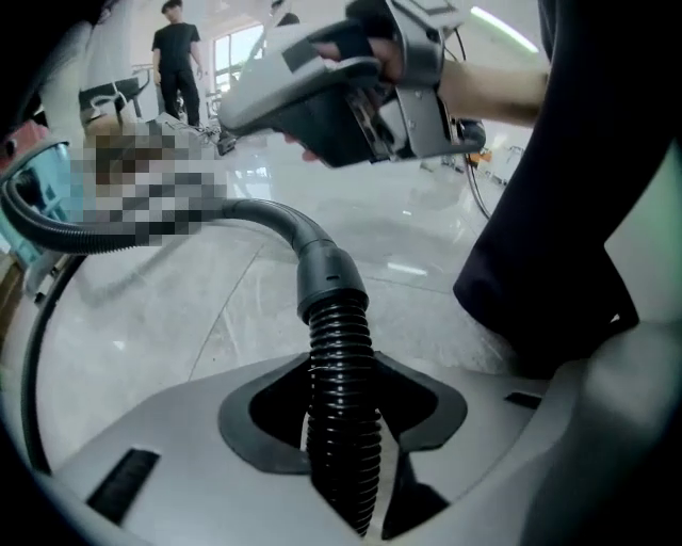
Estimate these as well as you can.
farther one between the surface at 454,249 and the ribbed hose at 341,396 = the surface at 454,249
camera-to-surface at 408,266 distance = 23cm
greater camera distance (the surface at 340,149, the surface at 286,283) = the surface at 286,283
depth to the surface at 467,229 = 35cm
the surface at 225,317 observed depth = 15cm
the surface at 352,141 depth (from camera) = 11cm
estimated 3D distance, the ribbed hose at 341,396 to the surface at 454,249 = 33cm
